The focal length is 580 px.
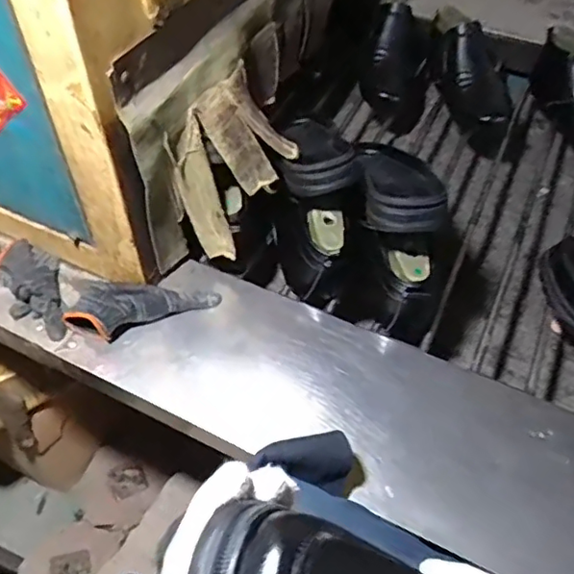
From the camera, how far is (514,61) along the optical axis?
112.1 cm

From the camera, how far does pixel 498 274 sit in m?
0.923

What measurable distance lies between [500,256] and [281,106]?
43.7cm

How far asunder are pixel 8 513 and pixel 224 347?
0.859m

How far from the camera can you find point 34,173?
65.4cm

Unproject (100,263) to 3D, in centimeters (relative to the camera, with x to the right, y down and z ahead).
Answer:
(-24.2, -3.0, 74.2)

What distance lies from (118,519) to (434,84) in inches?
42.63

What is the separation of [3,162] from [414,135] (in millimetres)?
757

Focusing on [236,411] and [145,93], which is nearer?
[145,93]

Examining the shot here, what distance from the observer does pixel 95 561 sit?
1.138 metres

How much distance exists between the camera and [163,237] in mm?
719

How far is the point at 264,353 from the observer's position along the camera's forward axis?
0.702 metres

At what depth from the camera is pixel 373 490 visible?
1.965 feet

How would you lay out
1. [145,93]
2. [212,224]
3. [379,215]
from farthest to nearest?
[212,224] → [379,215] → [145,93]

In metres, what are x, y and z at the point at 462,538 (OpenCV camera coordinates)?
(0.173, 0.250, 0.581)

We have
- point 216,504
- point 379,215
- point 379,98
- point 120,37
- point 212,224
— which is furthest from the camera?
point 379,98

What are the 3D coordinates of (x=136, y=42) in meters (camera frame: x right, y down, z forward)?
(-0.140, -0.226, 0.536)

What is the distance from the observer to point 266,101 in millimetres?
855

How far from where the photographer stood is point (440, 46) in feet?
3.468

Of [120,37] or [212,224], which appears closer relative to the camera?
[120,37]

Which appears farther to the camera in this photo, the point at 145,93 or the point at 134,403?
the point at 134,403

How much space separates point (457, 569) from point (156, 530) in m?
0.772

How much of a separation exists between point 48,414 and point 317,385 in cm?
67.0
